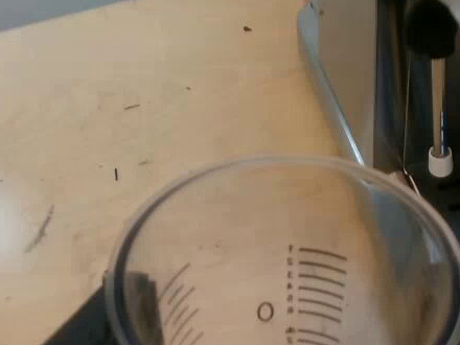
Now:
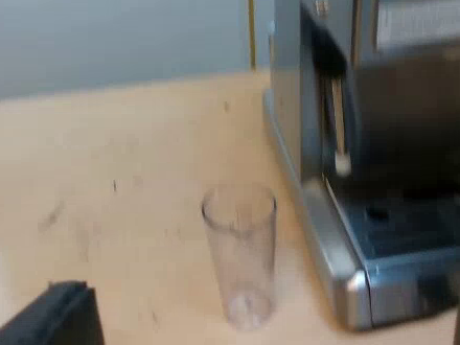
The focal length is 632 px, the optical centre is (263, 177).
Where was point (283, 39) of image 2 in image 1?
out of view
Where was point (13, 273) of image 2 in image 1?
[1, 328]
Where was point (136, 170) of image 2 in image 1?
[139, 146]
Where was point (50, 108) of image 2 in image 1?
[14, 52]
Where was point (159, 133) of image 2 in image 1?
[161, 81]
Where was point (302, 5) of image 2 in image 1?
out of view
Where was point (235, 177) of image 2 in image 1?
[272, 146]
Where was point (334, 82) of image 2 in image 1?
[434, 63]
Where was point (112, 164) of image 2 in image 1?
[106, 139]
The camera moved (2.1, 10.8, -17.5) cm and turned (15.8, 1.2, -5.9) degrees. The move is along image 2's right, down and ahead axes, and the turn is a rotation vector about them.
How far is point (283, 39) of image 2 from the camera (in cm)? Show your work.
Match in image 1: out of view, so can't triangulate
Estimated depth ≈ 53.5 cm
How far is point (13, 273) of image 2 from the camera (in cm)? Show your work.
Match in image 1: (1, 328)
Lens distortion: small
Without the rotation = (1, 328) rotated by (-15.8, -1.2, 5.9) degrees = (-70, 499)
Disparity in y = 499 − 273 = 226 px
Pixels from centre = 499 − 177 = 322 px
Depth = (focal length × move down − pixels from centre × move ahead) / disparity = (632 × 10.8 − 322 × (-17.5)) / 226 = (6825.6 − (-5635)) / 226 = 12460.6 / 226 = 55.1 cm
